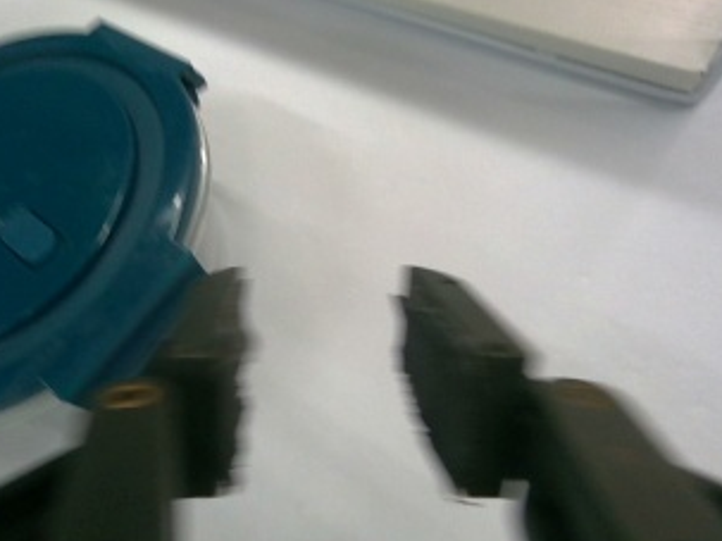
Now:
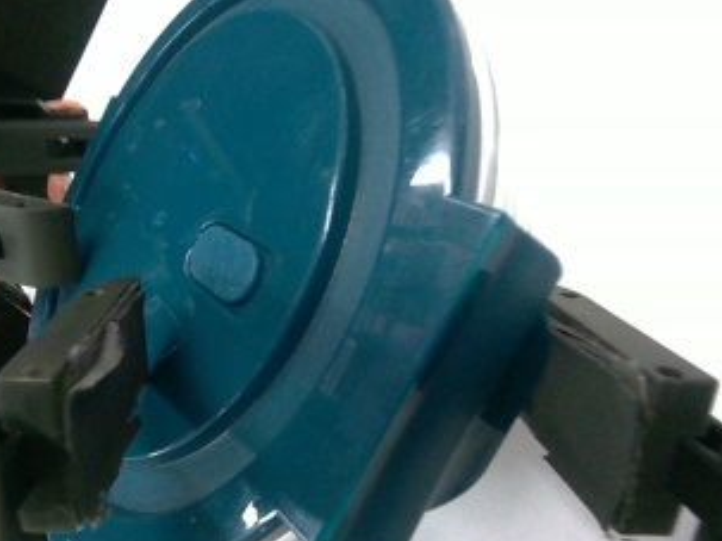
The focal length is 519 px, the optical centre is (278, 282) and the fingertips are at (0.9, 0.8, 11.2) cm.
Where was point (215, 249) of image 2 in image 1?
[22, 226]
